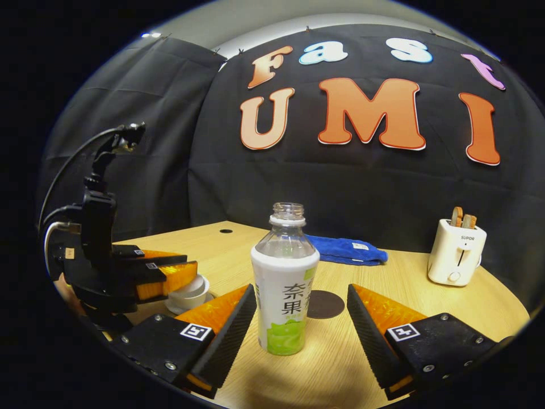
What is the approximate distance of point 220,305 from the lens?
0.106 meters

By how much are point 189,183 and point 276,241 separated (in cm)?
104.9

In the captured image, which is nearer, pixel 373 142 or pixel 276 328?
pixel 276 328

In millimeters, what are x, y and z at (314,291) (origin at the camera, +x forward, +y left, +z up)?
(290, -72, -180)

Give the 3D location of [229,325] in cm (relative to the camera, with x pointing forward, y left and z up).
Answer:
(8.3, 2.9, -7.8)

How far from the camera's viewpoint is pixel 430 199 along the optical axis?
0.363 m

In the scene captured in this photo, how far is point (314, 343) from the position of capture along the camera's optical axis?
16.2 cm

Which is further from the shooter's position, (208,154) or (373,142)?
(208,154)

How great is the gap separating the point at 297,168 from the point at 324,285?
432mm

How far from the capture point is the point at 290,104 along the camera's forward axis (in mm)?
590

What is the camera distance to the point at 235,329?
87 mm

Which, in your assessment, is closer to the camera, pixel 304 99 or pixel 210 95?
pixel 304 99

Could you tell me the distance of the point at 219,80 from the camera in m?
0.879

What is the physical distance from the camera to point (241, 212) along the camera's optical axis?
2.572ft

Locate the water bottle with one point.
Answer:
(284, 284)

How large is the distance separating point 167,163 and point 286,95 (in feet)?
2.276

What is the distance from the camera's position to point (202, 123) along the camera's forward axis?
95.7 cm

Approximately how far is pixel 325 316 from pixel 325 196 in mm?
417
